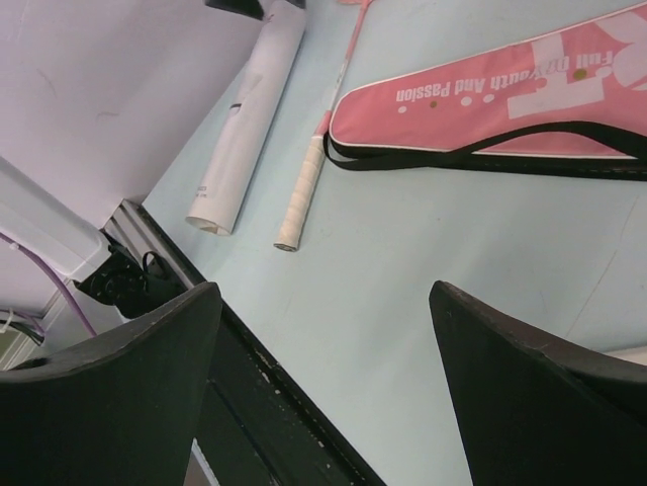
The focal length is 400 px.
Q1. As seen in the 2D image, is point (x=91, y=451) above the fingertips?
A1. no

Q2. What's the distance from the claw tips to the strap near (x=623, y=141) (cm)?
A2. 34.0

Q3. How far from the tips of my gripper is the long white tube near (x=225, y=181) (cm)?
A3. 43.5

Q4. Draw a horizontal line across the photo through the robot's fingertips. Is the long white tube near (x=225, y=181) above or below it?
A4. above

